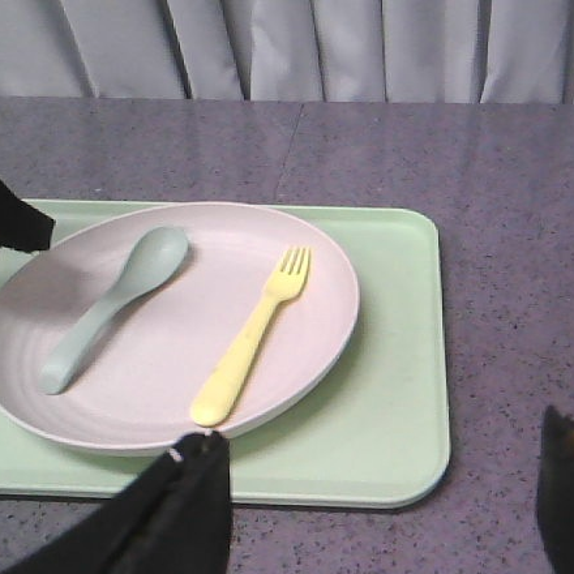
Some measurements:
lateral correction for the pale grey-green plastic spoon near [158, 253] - Left.
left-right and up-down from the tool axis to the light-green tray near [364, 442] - Left: 0.6 centimeters, then down: 12.4 centimeters.
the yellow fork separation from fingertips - 26.2 centimeters.
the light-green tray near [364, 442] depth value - 34.7 centimeters.
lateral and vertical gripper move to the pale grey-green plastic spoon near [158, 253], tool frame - Left: 15.8 centimeters, then down: 6.4 centimeters.
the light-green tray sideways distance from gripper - Left: 0.6 centimeters.
